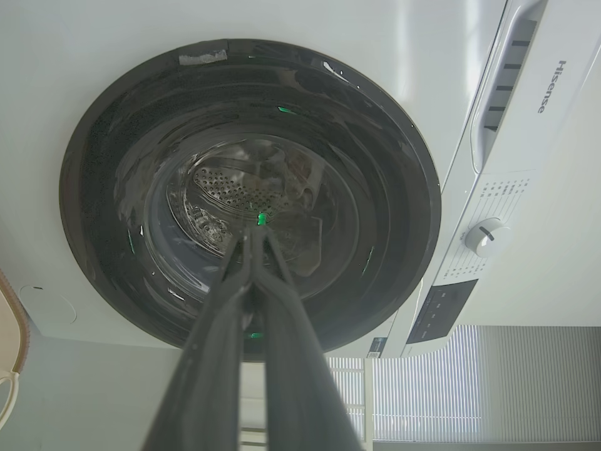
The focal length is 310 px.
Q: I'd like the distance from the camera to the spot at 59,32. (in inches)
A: Roughly 11.5 in.
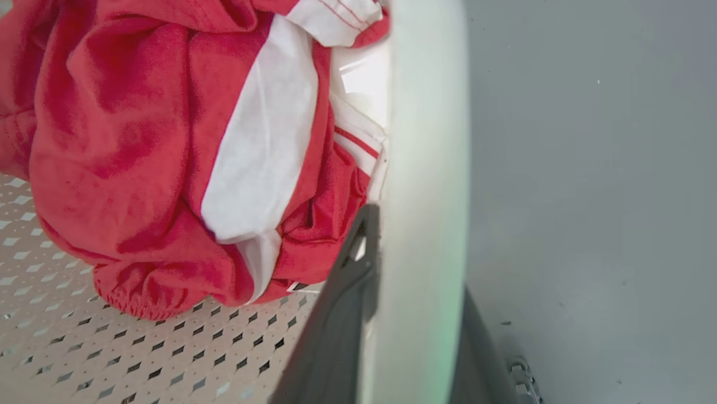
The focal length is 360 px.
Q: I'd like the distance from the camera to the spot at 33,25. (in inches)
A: Roughly 7.4 in.
